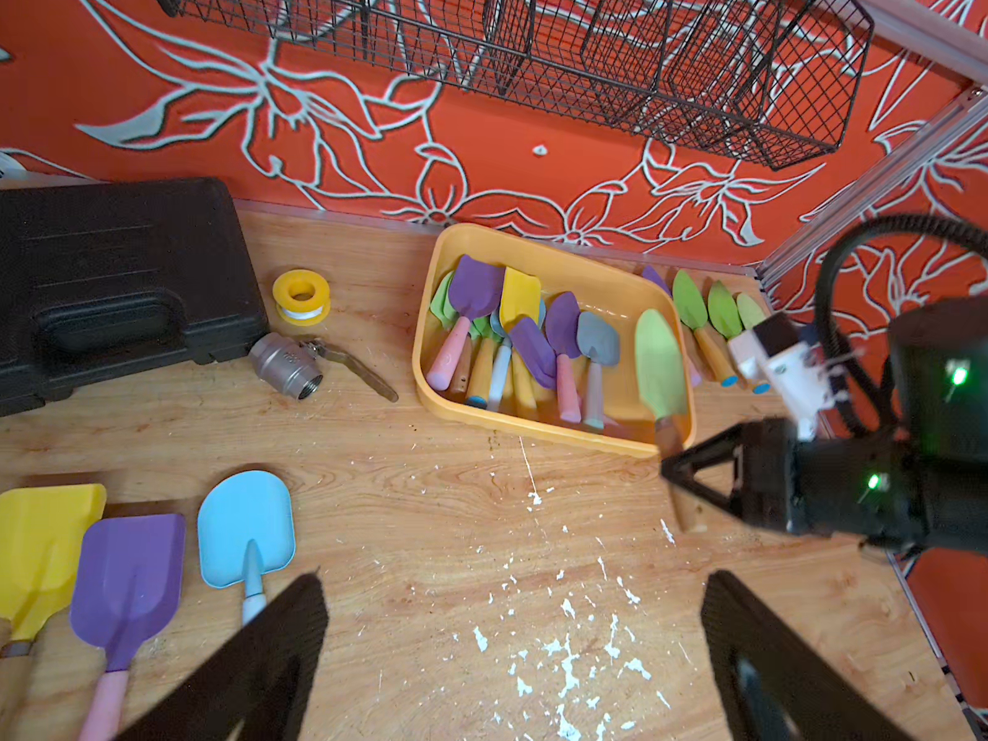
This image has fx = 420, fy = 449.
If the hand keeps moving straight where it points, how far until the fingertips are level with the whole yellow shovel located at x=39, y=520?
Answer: ~17.4 centimetres.
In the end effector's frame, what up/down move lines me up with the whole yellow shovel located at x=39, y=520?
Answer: Down 16.6 centimetres.
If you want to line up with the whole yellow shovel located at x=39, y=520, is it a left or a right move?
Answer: Left.
